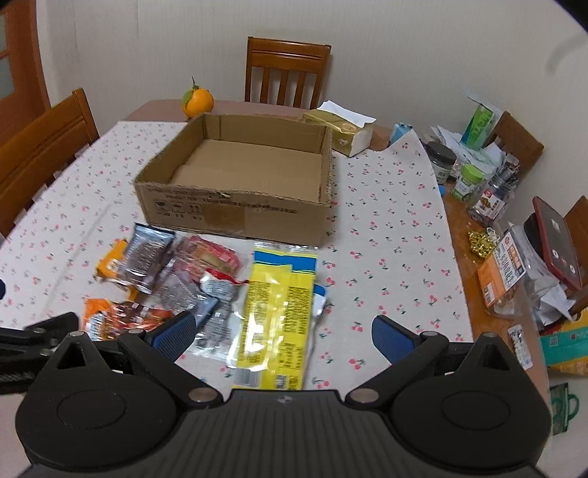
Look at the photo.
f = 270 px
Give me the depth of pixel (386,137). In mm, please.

637 mm

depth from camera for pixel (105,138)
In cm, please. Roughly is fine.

52 cm

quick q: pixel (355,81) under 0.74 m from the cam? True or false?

False

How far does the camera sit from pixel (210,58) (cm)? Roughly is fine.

109 cm

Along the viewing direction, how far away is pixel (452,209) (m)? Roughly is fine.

0.48 m

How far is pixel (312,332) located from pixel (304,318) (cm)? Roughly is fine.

3 cm

